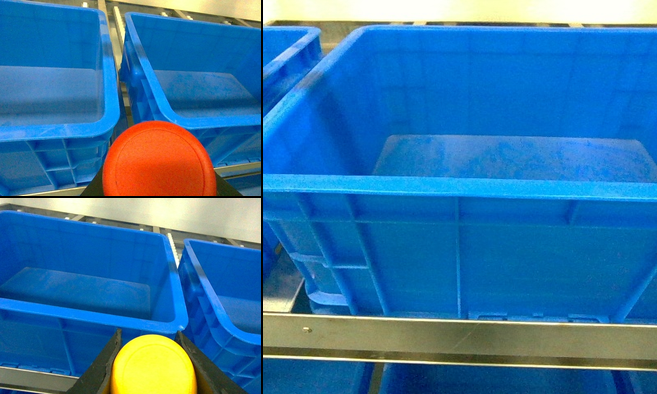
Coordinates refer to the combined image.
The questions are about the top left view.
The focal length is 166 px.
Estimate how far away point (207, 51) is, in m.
0.493
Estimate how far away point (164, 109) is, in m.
0.181
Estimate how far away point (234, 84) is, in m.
0.545
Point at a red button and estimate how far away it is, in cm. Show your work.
Position in the image: (159, 161)
Edge pixels: (105, 158), (209, 158)
Span in the image = 209 − 105 = 104 px
Physical span ≈ 3.8 cm
Distance = focal length × physical span / span in the image = 166 × 3.8 / 104 = 6.1 cm
